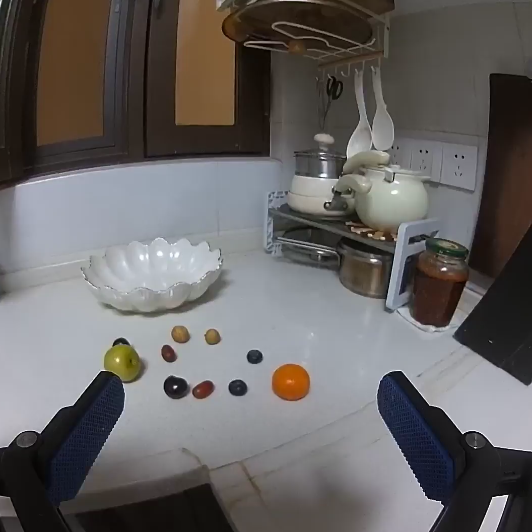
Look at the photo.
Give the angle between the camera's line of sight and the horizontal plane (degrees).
21
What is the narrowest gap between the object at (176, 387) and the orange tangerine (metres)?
0.101
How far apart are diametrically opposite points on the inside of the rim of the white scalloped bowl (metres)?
0.266
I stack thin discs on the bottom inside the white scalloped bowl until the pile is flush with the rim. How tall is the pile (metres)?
0.065
